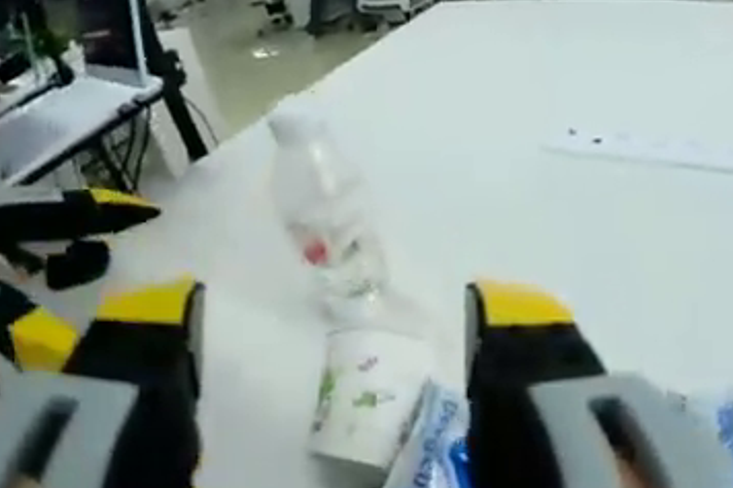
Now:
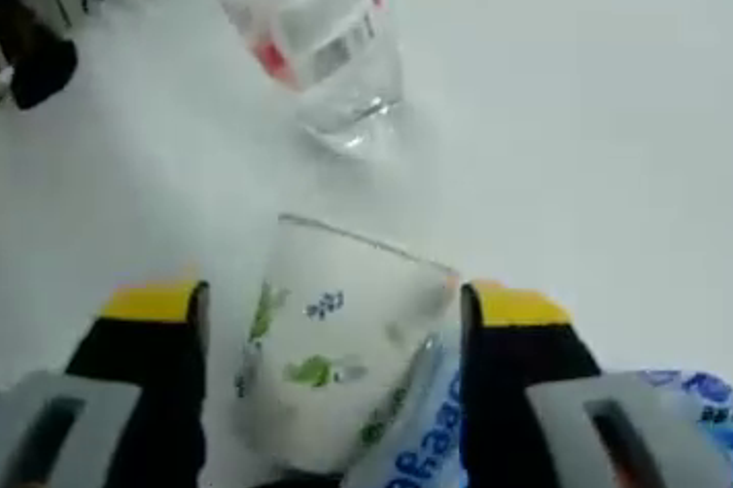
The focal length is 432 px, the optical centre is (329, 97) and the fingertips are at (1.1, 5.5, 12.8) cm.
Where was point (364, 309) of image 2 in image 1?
[391, 364]
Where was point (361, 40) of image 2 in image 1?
[364, 241]
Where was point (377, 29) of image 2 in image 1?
[370, 236]
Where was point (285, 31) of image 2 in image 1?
[329, 236]
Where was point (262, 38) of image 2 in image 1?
[314, 240]
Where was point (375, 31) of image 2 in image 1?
[369, 237]
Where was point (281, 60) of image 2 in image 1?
[324, 251]
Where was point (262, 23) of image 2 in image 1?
[314, 233]
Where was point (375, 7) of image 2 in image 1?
[367, 222]
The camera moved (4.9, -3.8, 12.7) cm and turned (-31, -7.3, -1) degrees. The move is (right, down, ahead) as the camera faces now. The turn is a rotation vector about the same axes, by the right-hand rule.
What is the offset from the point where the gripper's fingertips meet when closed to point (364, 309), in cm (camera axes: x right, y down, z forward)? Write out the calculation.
In image 1: (391, 364)
Lens distortion: too large to triangulate
Estimated depth ≈ 11.2 cm
Right of the camera ≈ 1.0 cm
Down from the camera ≈ 6.0 cm
From the fingertips = (right, down, depth) - fingertips = (1.0, 6.0, 11.2) - (1.1, 5.5, 12.8) = (-0.1, 0.5, -1.6) cm
Would closing now pinch that exact spot? yes
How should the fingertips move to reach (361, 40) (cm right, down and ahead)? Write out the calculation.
In image 1: (364, 241)
Lens distortion: small
Without the rotation = (364, 241) rotated by (31, 7.3, 1) degrees = (419, 2)
Disparity in x = 419 - 361 = 58 px
Pixels from centre = 419 - 329 = 90 px
Depth = (focal length × move right - pixels from centre × move ahead) / disparity = (432 × 4.9 - 90 × 12.7) / 58 = (2116.8 - 1143) / 58 = 973.8 / 58 = 16.8 cm
Right of the camera = (x - centre x) × depth / focal length = (361 - 329) × 16.8 / 432 = 1.2 cm
Down from the camera = (y - centre y) × depth / focal length = (40 - 97) × 16.8 / 432 = -2.2 cm
From the fingertips = (right, down, depth) - fingertips = (1.2, -2.2, 16.8) - (1.1, 5.5, 12.8) = (0.1, -7.7, 4.0) cm
Would closing now pinch that exact spot? no
